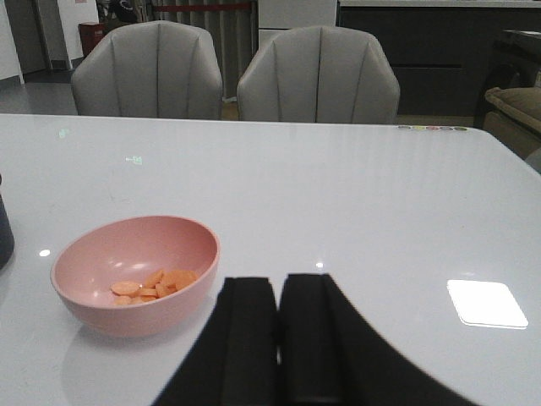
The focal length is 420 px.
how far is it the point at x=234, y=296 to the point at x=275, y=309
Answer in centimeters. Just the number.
1.1

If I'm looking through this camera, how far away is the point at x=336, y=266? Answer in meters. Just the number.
0.434

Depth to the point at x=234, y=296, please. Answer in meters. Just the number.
0.100

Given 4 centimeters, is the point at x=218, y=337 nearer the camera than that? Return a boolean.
false

